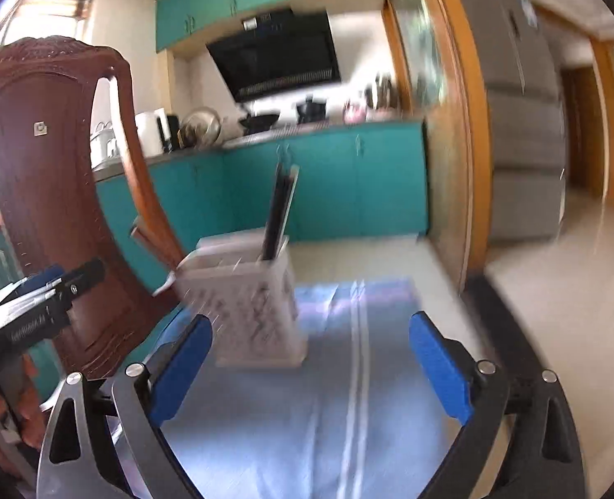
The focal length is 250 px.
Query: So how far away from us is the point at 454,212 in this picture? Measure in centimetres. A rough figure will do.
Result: 97 cm.
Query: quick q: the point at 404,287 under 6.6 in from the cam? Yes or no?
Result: No.
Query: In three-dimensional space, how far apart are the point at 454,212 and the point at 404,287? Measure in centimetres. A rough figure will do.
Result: 78 cm.
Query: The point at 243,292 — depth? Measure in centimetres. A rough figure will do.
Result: 27 cm.
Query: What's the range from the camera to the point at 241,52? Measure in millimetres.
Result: 1355 mm.
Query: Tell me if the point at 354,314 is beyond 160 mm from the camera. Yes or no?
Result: Yes.
